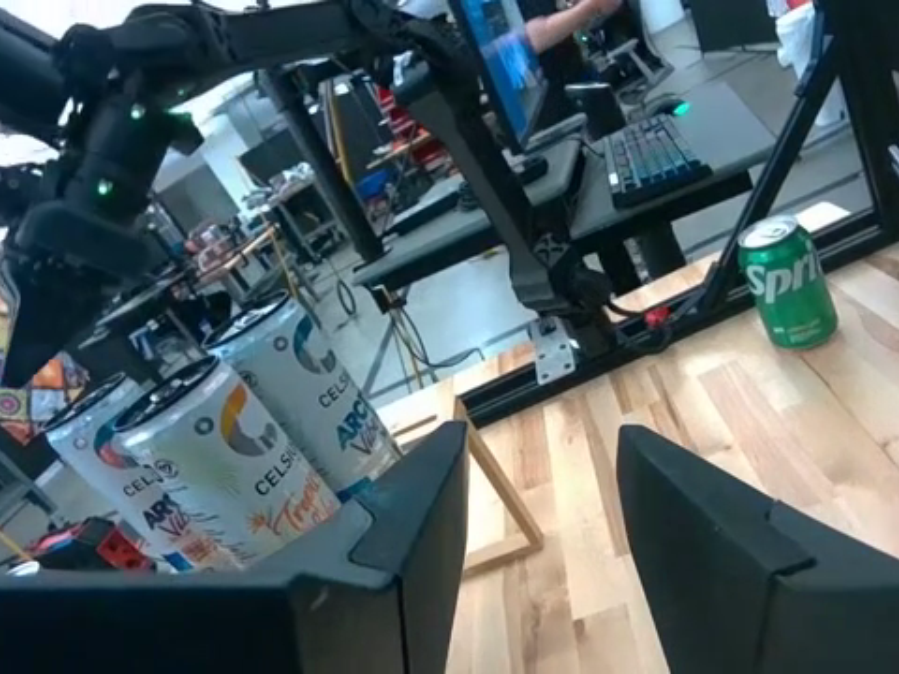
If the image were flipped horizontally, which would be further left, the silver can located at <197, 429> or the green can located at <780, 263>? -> the green can
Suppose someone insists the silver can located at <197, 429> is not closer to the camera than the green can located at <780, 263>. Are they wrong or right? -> wrong
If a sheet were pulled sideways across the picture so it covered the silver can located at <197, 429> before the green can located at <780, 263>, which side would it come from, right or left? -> left
